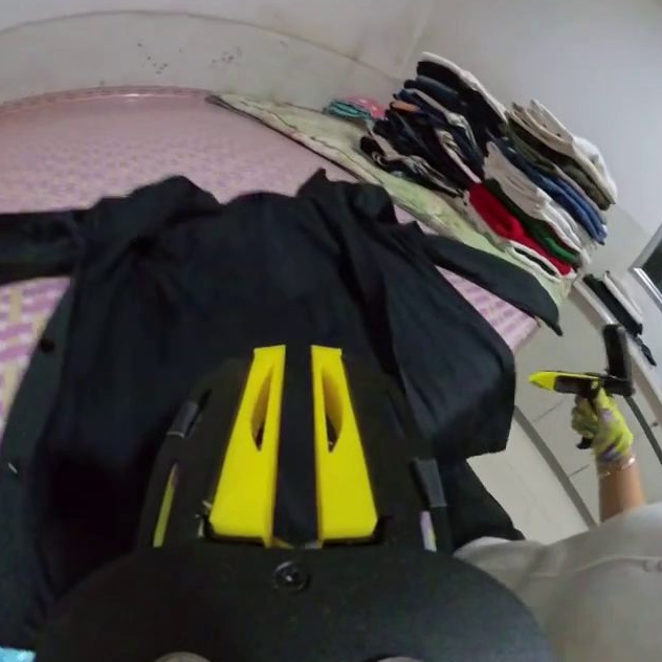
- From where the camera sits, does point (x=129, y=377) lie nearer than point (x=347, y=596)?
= No.
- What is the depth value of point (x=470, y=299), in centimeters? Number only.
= 50.1
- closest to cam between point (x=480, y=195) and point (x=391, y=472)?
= point (x=391, y=472)
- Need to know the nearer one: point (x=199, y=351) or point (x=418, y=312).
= point (x=199, y=351)
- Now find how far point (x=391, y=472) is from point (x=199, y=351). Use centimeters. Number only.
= 20.1
